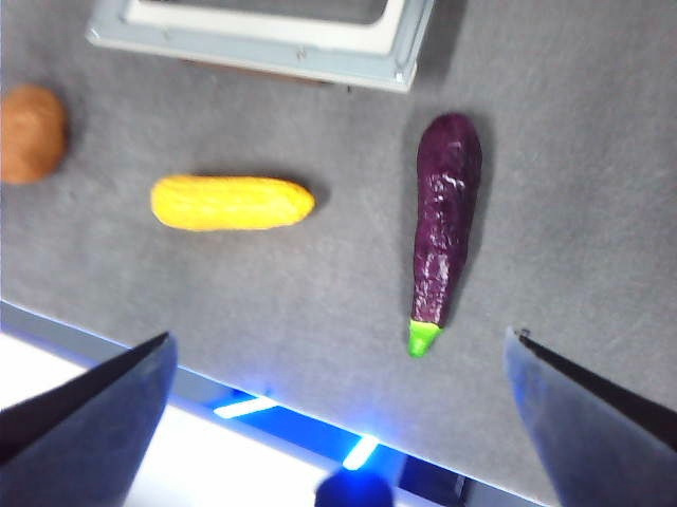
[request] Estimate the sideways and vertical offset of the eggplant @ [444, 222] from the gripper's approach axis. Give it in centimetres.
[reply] 6.4 right; 2.2 down
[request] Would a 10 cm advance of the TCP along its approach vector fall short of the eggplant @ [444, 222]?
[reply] yes
